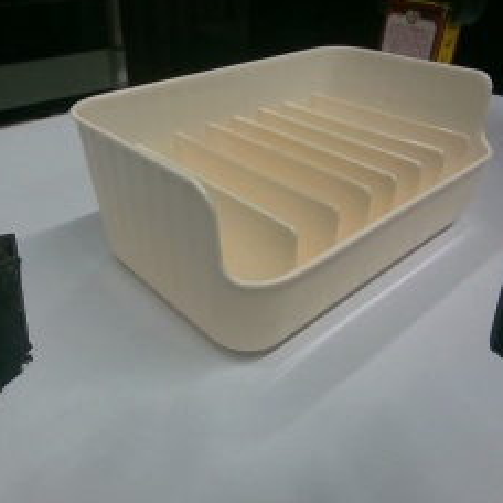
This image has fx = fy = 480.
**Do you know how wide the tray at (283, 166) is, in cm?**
23.8

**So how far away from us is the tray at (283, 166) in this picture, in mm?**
269

